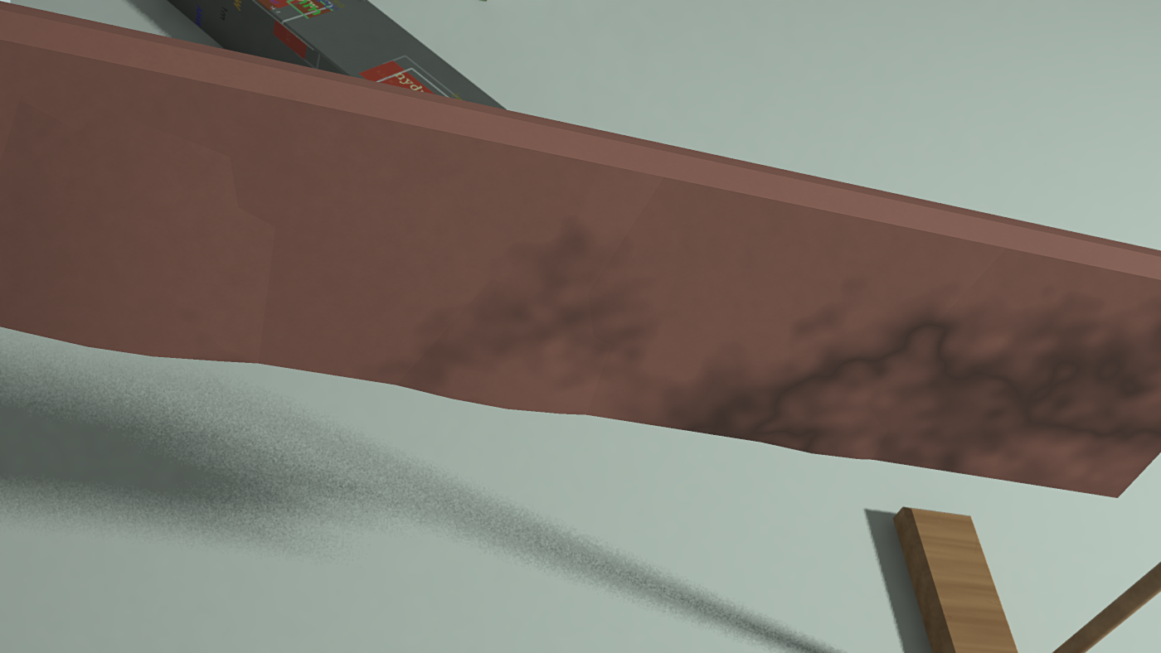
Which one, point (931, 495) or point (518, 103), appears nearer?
point (931, 495)

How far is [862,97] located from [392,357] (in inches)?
19.64

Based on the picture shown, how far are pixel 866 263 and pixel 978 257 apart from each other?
0.074ft

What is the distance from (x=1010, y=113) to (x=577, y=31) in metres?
0.279

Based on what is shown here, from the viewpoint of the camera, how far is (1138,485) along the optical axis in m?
0.522

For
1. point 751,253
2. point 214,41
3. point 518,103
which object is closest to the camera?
point 751,253

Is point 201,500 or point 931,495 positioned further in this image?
point 931,495

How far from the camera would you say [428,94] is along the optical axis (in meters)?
0.211

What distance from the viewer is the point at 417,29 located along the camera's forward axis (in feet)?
1.935

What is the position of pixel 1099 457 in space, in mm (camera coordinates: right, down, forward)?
(124, 31, 285)

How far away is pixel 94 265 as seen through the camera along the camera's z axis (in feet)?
0.720

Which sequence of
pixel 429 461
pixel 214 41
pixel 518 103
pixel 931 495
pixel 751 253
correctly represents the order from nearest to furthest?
pixel 751 253 → pixel 429 461 → pixel 931 495 → pixel 214 41 → pixel 518 103

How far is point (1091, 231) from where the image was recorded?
25.90 inches

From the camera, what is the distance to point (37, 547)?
34.8cm

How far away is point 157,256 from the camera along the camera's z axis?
219mm

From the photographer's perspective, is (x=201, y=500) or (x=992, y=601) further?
(x=992, y=601)

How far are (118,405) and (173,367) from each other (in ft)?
0.079

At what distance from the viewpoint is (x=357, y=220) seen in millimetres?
218

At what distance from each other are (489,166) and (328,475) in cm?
21.1

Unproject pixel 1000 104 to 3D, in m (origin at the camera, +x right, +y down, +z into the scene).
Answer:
(0.256, -0.135, 0.727)

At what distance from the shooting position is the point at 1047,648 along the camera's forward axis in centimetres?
44.2

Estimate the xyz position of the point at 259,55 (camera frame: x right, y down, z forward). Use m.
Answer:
(-0.139, -0.118, 0.517)

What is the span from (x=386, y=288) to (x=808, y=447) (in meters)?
0.105
